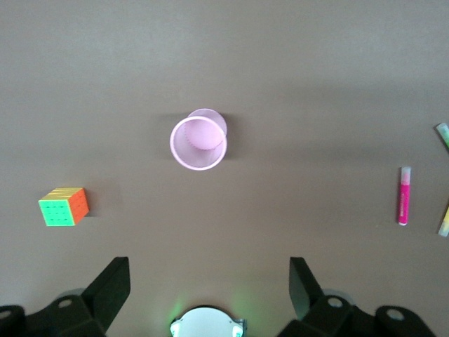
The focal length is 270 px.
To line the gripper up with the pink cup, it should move 2 inches left and 3 inches up.
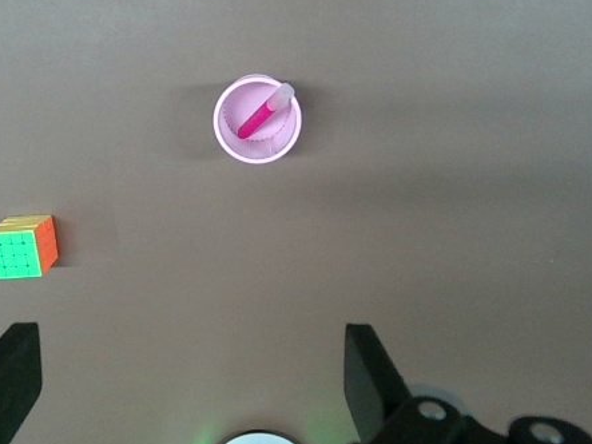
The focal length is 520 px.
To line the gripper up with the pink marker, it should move 3 inches right and 4 inches up.
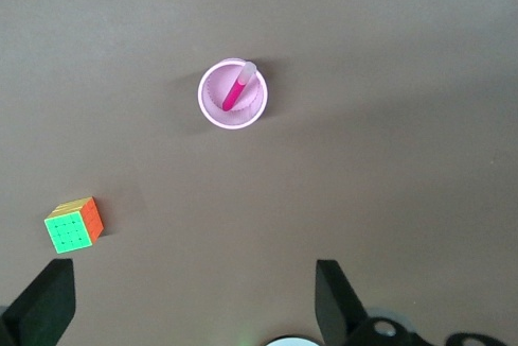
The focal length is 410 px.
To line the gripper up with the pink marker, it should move 2 inches right and 4 inches up.
